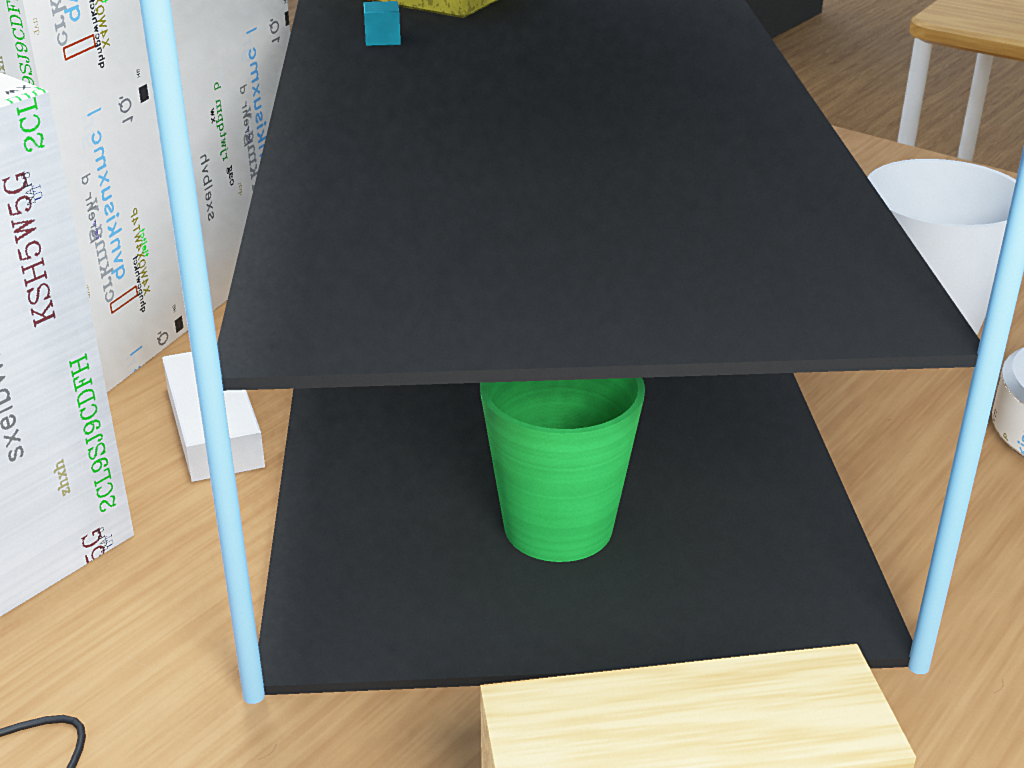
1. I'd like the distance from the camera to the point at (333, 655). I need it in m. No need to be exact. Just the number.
0.54
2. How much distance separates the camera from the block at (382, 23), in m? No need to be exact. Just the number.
0.73
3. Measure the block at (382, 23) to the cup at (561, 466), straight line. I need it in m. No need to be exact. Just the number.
0.30
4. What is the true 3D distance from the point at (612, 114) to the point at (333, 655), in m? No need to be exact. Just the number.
0.29
